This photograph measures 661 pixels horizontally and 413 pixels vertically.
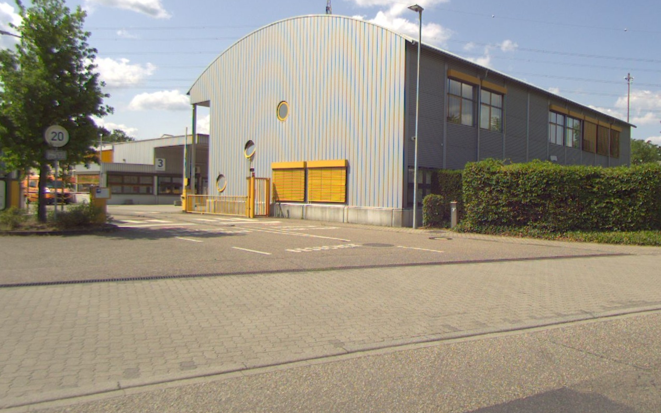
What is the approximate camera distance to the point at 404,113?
2051 centimetres

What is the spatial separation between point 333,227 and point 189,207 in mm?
13619

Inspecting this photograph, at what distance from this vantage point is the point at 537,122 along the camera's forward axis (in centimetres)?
2930

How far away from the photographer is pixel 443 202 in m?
20.2

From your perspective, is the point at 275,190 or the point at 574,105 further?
the point at 574,105

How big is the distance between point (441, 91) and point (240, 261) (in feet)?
49.8

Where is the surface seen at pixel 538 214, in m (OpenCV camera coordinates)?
(6.96, 0.25, 16.73)

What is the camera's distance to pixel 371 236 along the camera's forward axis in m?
15.6

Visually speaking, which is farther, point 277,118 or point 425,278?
point 277,118

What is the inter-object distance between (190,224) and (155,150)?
2903cm

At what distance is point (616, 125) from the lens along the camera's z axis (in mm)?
39015

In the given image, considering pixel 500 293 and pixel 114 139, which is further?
pixel 114 139

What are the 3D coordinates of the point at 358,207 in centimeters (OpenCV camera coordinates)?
(122, 4, 2194)

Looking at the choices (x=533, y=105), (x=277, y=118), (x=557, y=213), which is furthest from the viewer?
(x=533, y=105)

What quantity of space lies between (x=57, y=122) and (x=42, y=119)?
43.6 inches

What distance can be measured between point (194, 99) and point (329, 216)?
13844 millimetres

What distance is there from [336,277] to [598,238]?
10.4 m

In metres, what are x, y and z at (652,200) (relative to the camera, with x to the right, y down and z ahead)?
(10.29, -0.16, 15.71)

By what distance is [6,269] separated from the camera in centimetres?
908

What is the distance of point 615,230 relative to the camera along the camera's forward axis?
50.0ft

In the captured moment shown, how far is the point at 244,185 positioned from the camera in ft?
83.5

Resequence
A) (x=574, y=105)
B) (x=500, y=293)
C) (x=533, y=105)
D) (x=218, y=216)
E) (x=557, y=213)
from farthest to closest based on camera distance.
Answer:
(x=574, y=105), (x=533, y=105), (x=218, y=216), (x=557, y=213), (x=500, y=293)

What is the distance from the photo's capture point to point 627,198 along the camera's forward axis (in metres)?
15.7
